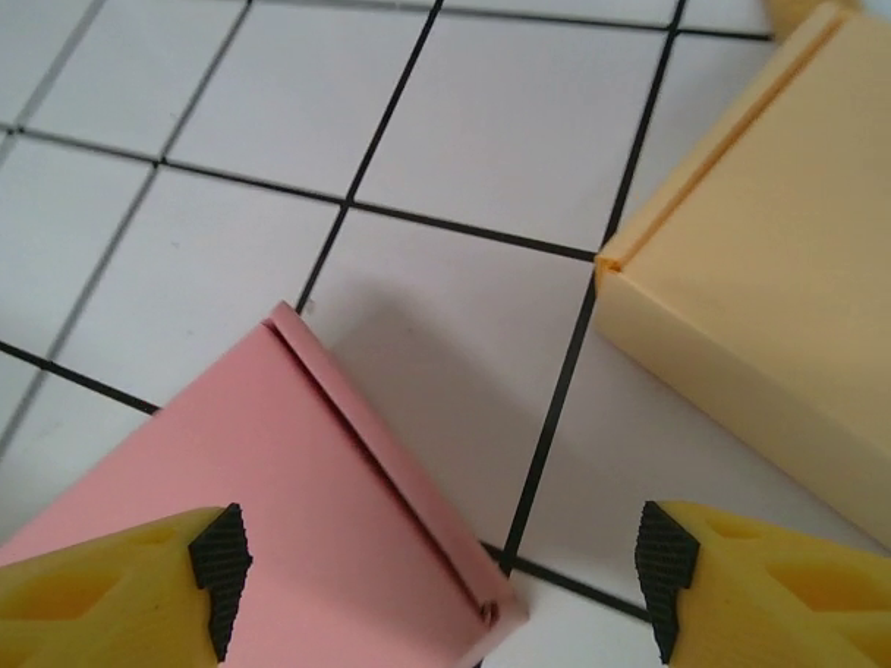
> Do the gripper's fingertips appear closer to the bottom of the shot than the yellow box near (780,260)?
Yes.
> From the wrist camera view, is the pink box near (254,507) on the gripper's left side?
yes
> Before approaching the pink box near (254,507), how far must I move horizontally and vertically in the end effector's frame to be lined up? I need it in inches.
Shift 1.9 inches to the left and 1.5 inches down.
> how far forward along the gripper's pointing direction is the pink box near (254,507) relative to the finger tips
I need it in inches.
Something like 1.8 inches.
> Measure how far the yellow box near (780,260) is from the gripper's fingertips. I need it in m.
About 0.106 metres straight-line.
